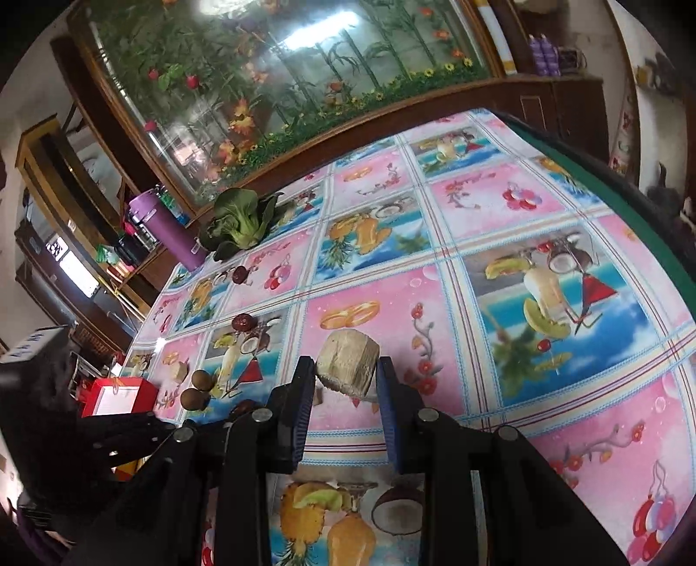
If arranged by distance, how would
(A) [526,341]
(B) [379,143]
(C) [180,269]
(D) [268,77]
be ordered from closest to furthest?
(A) [526,341] < (B) [379,143] < (C) [180,269] < (D) [268,77]

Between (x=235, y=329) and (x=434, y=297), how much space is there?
205mm

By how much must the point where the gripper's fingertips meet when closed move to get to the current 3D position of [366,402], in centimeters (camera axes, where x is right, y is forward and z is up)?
(1.3, 3.3, -3.3)

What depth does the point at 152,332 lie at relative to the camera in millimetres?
430

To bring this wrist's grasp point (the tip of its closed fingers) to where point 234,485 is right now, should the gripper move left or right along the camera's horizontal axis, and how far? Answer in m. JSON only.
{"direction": "left", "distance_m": 0.028}

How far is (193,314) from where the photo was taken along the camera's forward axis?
14.96 inches

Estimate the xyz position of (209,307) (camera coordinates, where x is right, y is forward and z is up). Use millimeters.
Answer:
(-203, 365, -20)

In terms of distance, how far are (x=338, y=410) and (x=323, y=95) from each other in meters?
1.31

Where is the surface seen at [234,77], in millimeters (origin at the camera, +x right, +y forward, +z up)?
(-522, 878, 1025)

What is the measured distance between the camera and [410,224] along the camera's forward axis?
26.9 cm

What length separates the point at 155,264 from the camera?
1.38m

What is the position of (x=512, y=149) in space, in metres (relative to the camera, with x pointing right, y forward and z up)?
(0.235, 0.281, 0.202)

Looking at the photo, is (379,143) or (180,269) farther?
(180,269)

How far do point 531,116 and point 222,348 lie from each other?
144.2 centimetres

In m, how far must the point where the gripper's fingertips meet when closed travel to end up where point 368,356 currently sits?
0.02

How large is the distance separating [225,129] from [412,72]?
94.1 cm

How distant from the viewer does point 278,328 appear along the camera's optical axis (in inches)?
9.92

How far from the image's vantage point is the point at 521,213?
0.665ft

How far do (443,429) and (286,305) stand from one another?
0.22m

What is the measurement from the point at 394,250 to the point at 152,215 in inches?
19.94

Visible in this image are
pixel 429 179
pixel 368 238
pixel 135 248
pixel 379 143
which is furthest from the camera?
pixel 135 248

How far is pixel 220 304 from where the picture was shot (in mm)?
349

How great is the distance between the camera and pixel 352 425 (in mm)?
155

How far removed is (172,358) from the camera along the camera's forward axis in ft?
1.06

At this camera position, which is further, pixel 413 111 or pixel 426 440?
pixel 413 111

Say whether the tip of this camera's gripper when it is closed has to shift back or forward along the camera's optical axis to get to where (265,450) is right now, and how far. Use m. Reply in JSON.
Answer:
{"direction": "back", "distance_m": 0.062}
